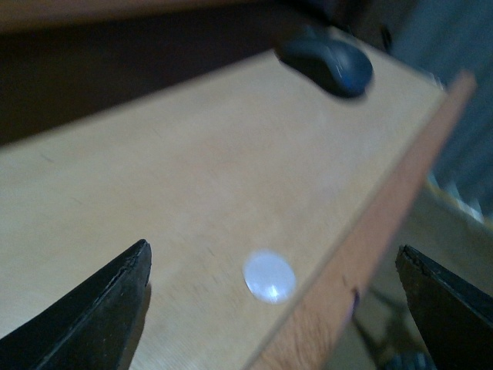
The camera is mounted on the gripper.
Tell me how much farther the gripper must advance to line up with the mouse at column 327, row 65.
231 mm.
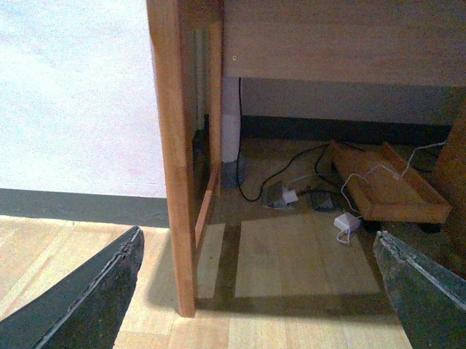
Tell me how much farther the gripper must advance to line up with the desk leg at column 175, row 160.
307 mm.
